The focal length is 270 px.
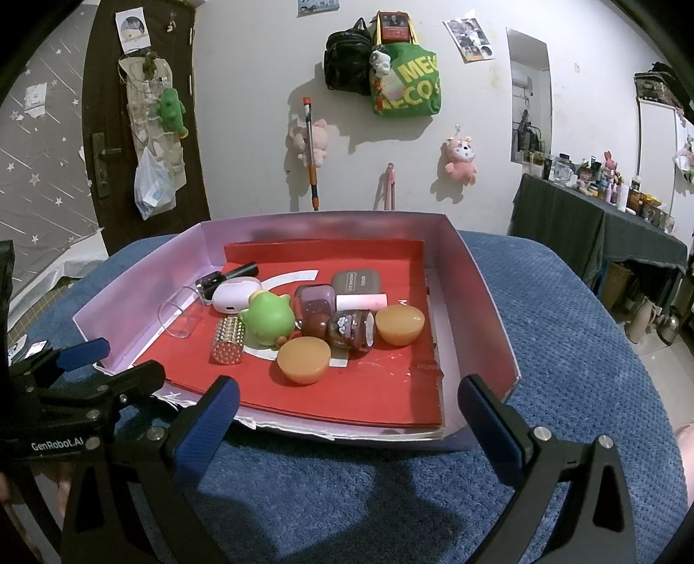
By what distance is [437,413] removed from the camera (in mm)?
146

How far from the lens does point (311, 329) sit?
19.7 centimetres

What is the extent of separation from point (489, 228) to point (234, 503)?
1618 millimetres

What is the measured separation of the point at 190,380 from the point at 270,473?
0.332ft

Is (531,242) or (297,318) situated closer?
(297,318)

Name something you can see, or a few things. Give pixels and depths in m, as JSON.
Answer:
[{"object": "brown jar", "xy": [351, 328], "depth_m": 0.181}, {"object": "green frog toy", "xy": [267, 319], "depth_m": 0.196}, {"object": "bench", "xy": [564, 330], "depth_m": 0.195}, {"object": "grey case", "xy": [357, 282], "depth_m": 0.245}, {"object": "studded cylinder", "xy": [229, 341], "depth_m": 0.180}]

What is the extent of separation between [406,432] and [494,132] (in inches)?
59.82

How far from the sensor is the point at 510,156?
3.635 feet

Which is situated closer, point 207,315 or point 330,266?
point 207,315

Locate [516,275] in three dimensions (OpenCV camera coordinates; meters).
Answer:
(0.210, -0.032, 0.284)

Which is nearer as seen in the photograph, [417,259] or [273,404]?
[273,404]

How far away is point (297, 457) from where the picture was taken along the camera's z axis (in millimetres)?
131

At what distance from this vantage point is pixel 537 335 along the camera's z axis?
7.71 inches

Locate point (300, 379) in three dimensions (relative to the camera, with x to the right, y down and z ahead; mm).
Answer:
(-31, 51, 168)

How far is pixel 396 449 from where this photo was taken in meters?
0.131

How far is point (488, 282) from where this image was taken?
27.5cm

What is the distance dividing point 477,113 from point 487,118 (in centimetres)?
6.4

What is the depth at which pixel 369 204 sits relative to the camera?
4.408ft
